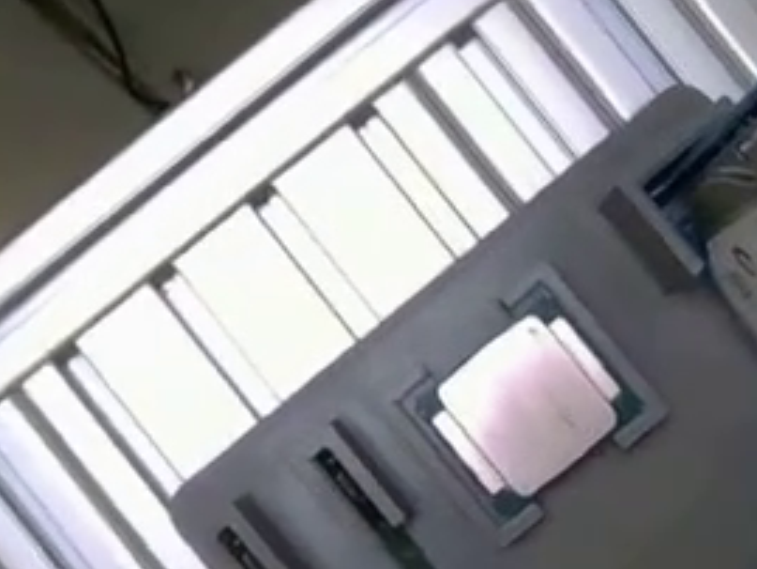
Question: Depth estimate for the square silver processor chip @ (x=527, y=404), please. Use cm.
Answer: Depth: 32.2 cm.

Question: Is the breadth of the square silver processor chip @ (x=527, y=404) smaller than 3 cm? Return a boolean.
Answer: False

